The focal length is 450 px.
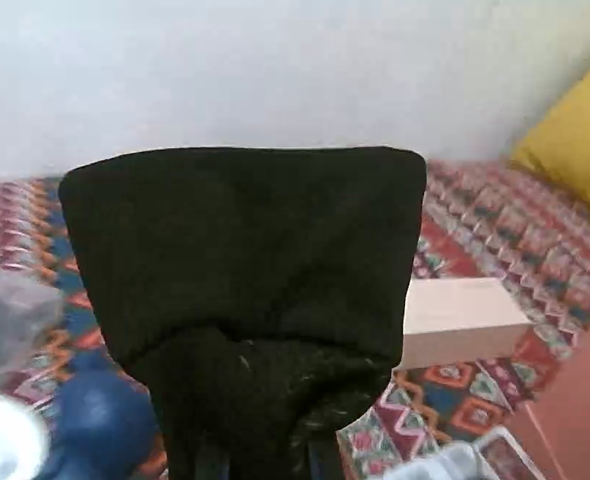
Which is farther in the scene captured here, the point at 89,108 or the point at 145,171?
the point at 89,108

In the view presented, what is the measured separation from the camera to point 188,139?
0.468m

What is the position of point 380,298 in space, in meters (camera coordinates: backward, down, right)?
(-0.114, 0.014, 0.022)

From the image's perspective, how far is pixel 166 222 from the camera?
0.106 meters

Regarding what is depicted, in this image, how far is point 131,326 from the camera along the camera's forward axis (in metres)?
0.104

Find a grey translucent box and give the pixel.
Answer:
[6,312]

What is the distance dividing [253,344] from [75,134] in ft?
1.300

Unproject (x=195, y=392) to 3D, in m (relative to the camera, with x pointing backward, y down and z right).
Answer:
(-0.102, 0.036, -0.023)

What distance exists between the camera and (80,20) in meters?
0.354

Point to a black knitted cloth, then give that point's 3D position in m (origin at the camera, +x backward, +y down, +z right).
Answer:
[246,262], at (-0.106, 0.005, -0.011)

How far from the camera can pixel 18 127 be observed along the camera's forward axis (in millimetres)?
383

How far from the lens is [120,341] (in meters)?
0.106

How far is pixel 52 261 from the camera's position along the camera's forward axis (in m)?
0.322

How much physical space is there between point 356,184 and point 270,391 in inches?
2.13

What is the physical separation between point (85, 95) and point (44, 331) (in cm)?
24.4

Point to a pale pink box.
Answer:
(460, 320)

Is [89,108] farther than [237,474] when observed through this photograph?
Yes

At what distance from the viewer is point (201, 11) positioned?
0.397m

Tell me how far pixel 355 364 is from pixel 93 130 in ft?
1.323
